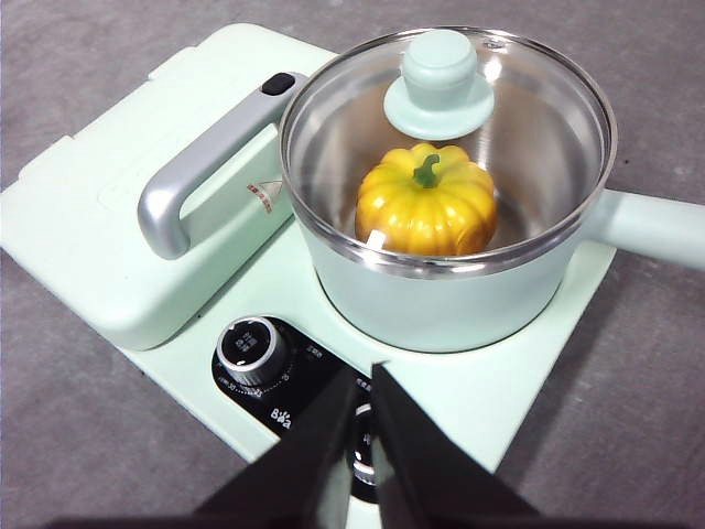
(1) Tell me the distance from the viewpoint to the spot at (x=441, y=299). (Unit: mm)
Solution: around 219 mm
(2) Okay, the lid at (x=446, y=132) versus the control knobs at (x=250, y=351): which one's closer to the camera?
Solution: the lid
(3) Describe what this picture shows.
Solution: A pale green kitchen appliance with dials sits on a grey surface, holding a matching pot with a clear lid and a small yellow pumpkin inside, while dark gripper fingers show at the bottom edge.
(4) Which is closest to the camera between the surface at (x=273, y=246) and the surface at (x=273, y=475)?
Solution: the surface at (x=273, y=475)
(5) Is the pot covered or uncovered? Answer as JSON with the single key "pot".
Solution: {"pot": "covered"}
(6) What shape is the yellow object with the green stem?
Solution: It is round and squat with ribbed sides, like a pumpkin.
